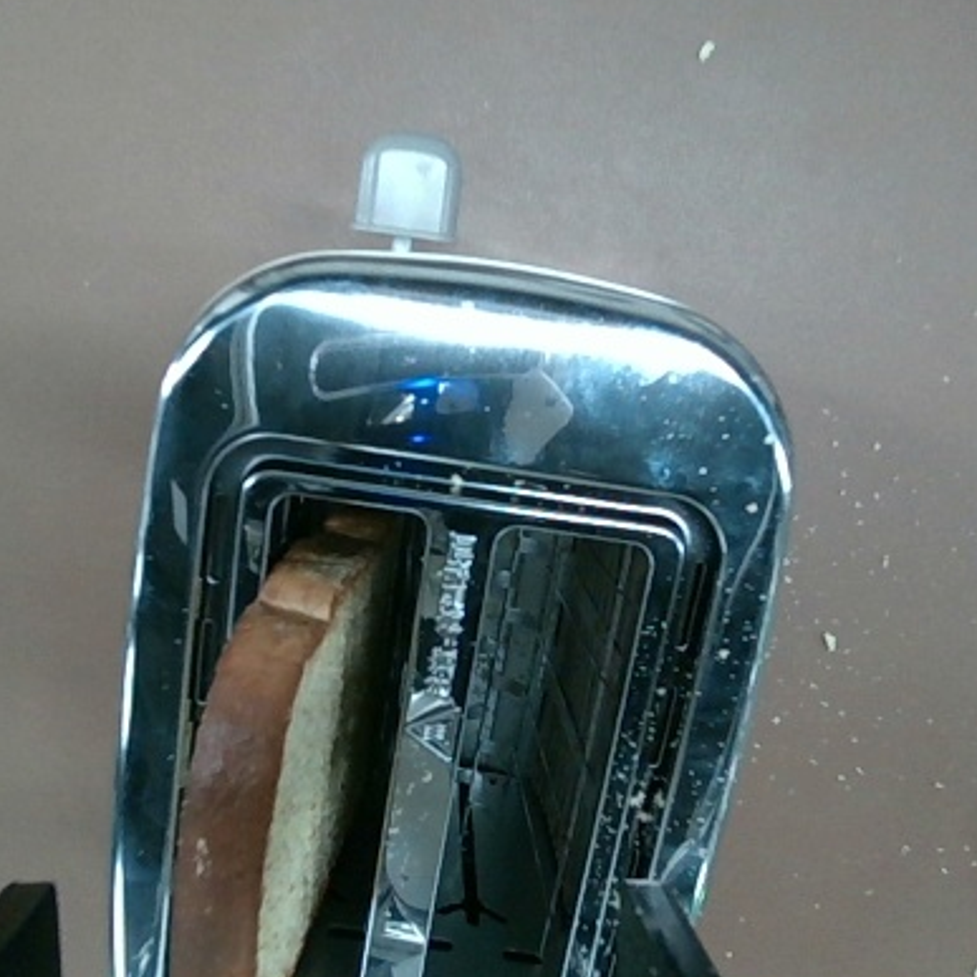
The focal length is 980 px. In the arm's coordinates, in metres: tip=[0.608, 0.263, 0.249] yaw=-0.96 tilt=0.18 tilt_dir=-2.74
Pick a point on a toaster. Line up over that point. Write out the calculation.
Toaster: at (445, 705)
Spot straight below the gripper: (374, 689)
Gap right in the image ≈ 0.018 m
Gap up in the image ≈ 0.003 m
Image right, in the arm's axes = (cos(yaw), sin(yaw)) = (cos(-0.96), sin(-0.96)) = (0.574, -0.819)
Image up, in the arm's axes = (-sin(yaw), cos(yaw)) = (0.819, 0.574)
Move = gap right · image right + gap up · image up = 0.018 · (0.574, -0.819) + 0.003 · (0.819, 0.574) = (0.013, -0.013) m
Goal = tip + move = (0.608, 0.263) + (0.013, -0.013) = (0.621, 0.250) m
Length of the move = √(0.013² + (-0.013)²) = 0.018 m
Lined up to begin with (within 0.02 m)? 0.018 < 0.02, so yes
